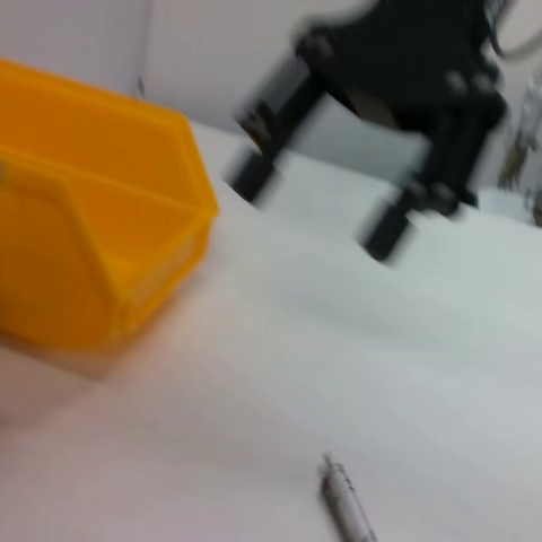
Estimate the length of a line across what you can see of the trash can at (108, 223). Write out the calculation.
Physical size ≈ 18.2 cm
Endpoints: (108, 92), (108, 361)
Size in pixels = 361 − 92 = 269 px
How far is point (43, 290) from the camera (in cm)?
38.1
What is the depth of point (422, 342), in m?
0.514
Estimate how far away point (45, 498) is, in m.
0.321
